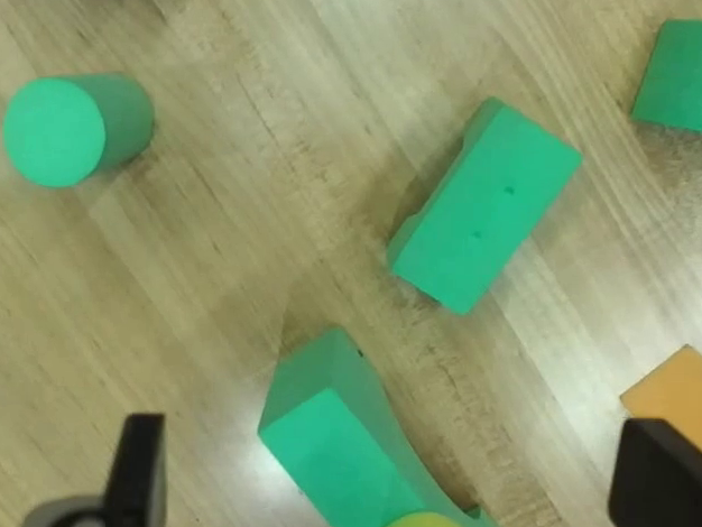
- To close the gap between the green cylinder seen at (77, 127) and the small green block seen at (456, 241) by moving only the green cylinder seen at (77, 127), which way should the arm slide it in the image, left or right?
- Right.
- If air were blown at the green cylinder seen at (77, 127) from the photo's middle outward, which way would the green cylinder seen at (77, 127) be pushed, right or left?
- Left.
